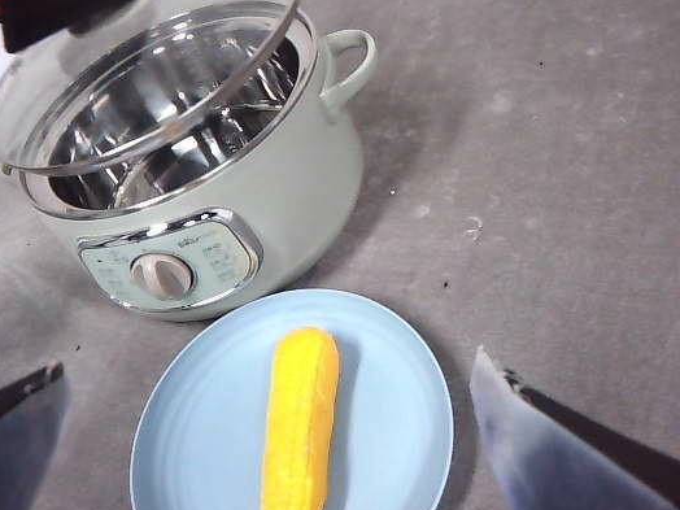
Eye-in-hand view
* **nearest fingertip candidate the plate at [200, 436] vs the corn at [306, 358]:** the corn
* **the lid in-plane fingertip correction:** 0.118 meters to the left / 0.040 meters up
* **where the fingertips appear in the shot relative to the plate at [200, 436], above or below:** above
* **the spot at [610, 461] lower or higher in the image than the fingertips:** lower
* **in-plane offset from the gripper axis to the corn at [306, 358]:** 0.020 meters to the right / 0.110 meters down
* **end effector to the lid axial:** 0.412 meters
